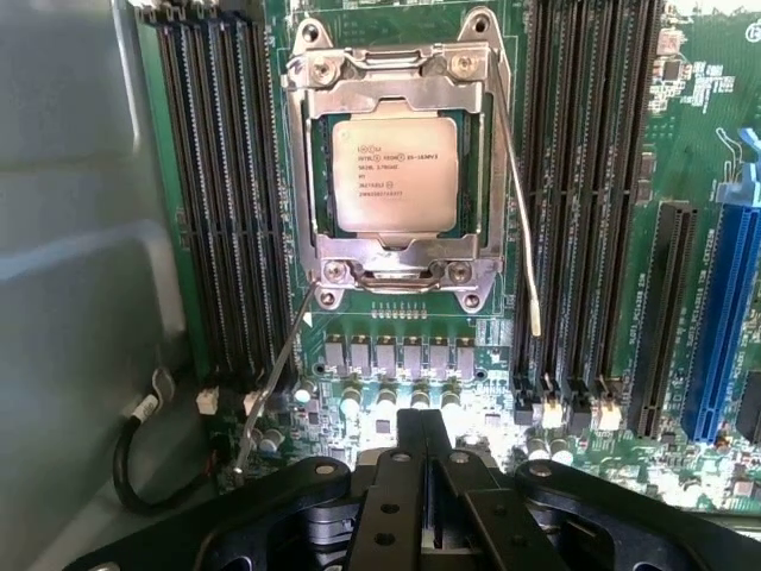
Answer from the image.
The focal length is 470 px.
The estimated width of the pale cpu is 4.3 centimetres.
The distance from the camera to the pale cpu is 15.9 centimetres.
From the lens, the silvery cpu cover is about 16.4 centimetres away.
